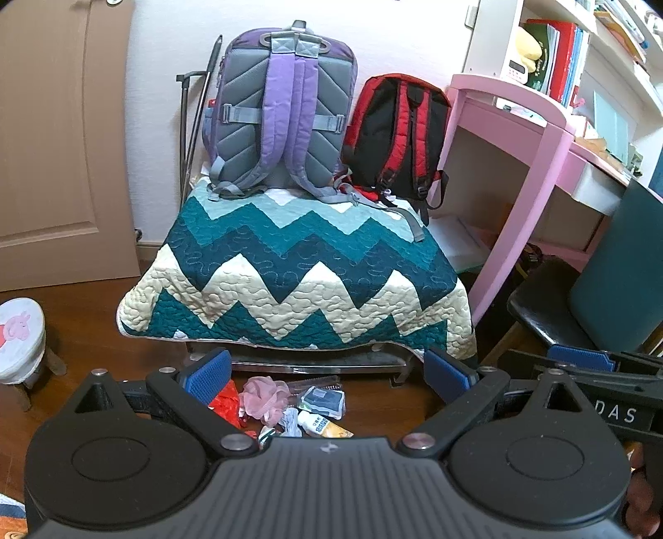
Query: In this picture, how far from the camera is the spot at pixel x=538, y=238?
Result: 1141 mm
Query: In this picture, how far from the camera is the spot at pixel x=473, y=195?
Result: 1013 mm
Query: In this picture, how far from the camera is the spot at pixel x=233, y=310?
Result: 542 mm
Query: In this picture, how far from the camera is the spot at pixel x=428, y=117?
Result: 754 mm
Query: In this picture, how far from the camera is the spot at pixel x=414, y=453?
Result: 54 mm
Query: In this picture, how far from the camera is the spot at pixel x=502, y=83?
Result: 523 mm
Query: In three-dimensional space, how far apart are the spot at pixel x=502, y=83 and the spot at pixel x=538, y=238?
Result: 869 mm
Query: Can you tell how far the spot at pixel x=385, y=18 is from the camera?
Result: 626 mm
